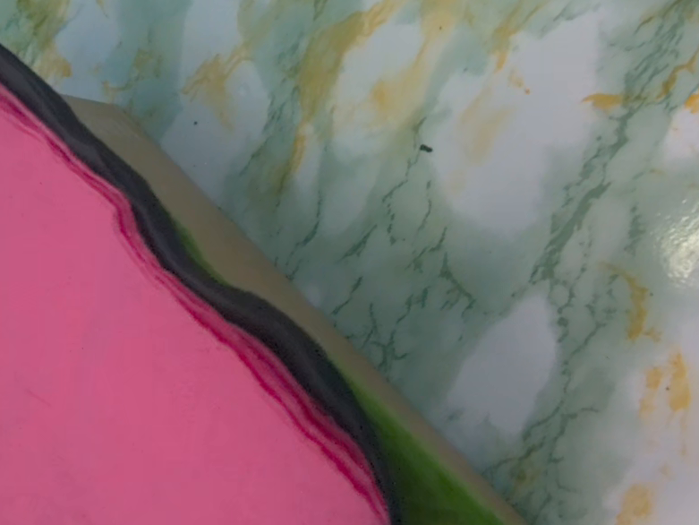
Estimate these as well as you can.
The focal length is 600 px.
Depth to the spot at pixel (72, 374), please. Roughly is fine. Answer: I'd estimate 15 centimeters.
Can you tell if the spot at pixel (646, 418) is more than 30 centimeters away from the camera? Answer: Nope
Is the spot at pixel (253, 31) at a shallower depth than the spot at pixel (588, 90)? Answer: Nope
Along the viewing direction, how far away is the spot at pixel (496, 118)? Roughly is fine. Answer: About 16 centimeters.
